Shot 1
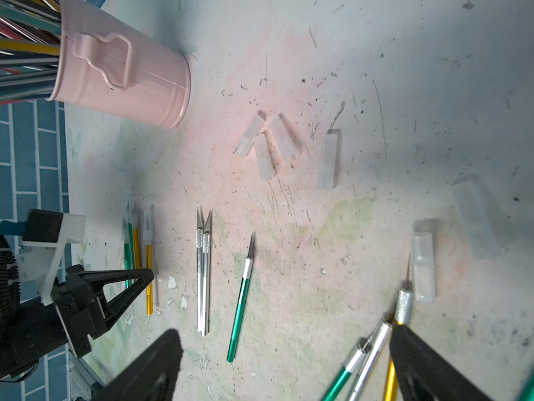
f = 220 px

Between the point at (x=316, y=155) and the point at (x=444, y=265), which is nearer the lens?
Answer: point at (x=444, y=265)
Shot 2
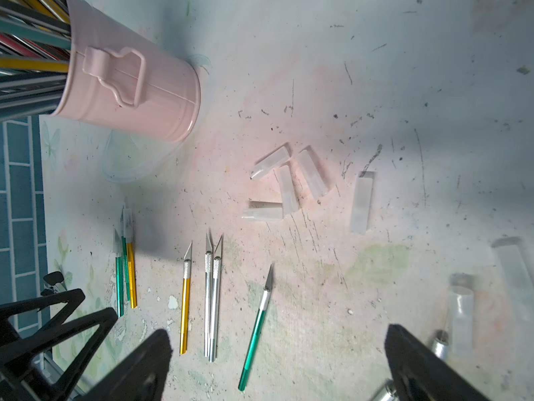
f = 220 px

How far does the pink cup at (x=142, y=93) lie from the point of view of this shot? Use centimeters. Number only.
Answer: 21.1
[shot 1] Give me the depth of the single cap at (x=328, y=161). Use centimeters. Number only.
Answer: 17.5
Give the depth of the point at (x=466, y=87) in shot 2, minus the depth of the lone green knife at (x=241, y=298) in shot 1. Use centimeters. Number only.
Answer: -9.0
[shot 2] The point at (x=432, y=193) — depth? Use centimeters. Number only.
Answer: 15.2
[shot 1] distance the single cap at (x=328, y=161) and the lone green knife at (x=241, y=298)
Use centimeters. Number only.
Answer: 15.5
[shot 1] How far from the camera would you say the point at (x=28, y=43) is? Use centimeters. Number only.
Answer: 18.6
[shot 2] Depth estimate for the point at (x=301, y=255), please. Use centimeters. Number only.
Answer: 20.4
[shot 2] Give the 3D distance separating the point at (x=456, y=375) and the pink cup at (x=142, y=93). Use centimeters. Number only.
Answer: 26.4
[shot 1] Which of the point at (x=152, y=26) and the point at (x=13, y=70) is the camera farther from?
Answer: point at (x=152, y=26)
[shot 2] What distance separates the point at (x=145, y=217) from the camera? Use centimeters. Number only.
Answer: 33.1
